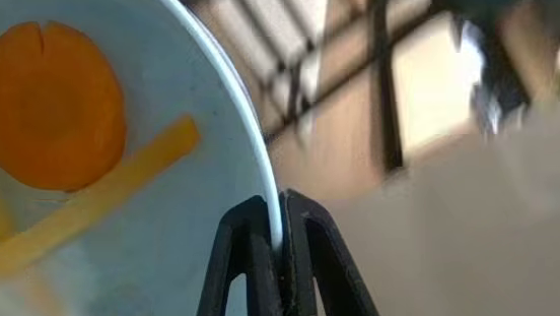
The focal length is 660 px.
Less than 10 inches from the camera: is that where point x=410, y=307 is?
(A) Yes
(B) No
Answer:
B
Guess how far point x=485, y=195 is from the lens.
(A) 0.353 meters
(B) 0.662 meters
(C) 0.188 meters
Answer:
B
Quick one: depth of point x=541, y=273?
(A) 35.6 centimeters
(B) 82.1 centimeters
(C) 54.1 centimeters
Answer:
C
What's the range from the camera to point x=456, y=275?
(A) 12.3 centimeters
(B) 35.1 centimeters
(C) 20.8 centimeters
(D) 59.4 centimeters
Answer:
D
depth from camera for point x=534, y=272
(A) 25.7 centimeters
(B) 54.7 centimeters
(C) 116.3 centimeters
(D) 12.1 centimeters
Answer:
B
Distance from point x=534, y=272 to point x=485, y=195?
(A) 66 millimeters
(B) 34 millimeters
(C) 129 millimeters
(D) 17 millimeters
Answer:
C
